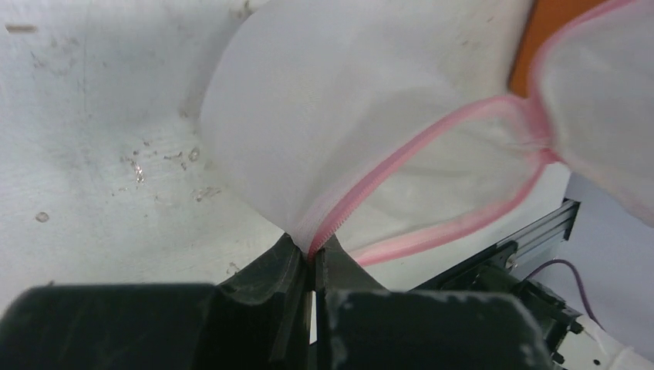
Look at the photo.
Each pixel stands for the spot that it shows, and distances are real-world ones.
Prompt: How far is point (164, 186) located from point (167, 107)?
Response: 0.058 meters

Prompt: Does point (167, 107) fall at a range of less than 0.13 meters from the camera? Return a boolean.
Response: false

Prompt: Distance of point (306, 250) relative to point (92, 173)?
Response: 0.183 meters

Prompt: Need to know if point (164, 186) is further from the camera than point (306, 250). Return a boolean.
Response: true

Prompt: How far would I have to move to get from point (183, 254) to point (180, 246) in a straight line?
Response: 0.009 meters

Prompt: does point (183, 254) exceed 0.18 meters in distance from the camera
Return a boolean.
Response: true

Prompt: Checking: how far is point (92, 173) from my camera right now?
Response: 0.216 meters

